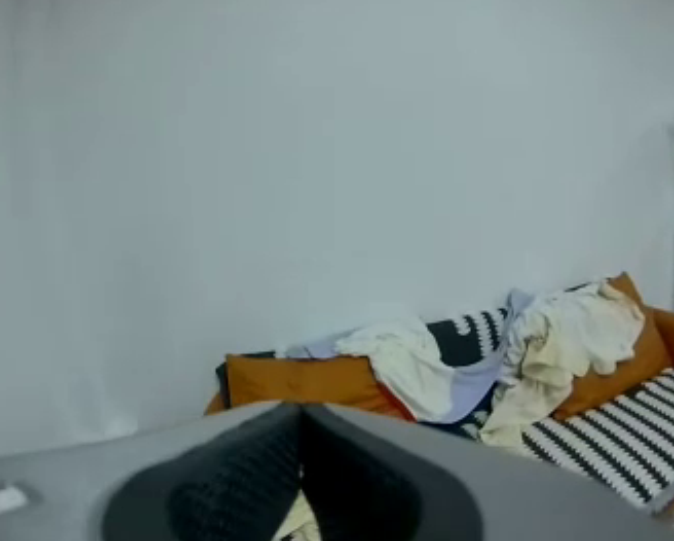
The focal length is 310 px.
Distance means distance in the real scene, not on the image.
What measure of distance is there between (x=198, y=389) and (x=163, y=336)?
0.23m

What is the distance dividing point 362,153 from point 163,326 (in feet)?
2.89

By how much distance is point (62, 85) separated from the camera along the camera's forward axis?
2.640ft

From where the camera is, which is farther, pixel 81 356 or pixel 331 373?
pixel 81 356

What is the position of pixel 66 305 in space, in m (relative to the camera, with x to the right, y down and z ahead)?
(-1.013, 0.147, 0.927)

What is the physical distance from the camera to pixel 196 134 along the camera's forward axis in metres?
0.89

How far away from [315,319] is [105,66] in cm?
119.3

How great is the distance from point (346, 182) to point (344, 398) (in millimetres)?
630

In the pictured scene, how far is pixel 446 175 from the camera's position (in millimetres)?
963

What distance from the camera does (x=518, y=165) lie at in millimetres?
973

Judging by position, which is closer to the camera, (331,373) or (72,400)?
(331,373)

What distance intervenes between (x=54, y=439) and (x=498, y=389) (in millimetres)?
1549

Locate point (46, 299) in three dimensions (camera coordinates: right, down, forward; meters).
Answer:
(-1.115, 0.128, 0.910)

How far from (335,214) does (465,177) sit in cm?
44.7

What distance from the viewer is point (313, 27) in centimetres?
86.2

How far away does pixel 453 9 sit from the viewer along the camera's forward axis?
2.884 feet

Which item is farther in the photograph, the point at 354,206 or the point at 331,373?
the point at 354,206

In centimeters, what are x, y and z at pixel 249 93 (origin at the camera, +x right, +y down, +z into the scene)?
(-27.4, -56.9, 88.2)

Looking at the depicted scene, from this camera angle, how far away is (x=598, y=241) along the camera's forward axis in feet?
3.38

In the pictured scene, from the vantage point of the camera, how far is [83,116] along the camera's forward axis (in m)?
0.84

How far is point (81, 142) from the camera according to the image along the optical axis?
2.788ft
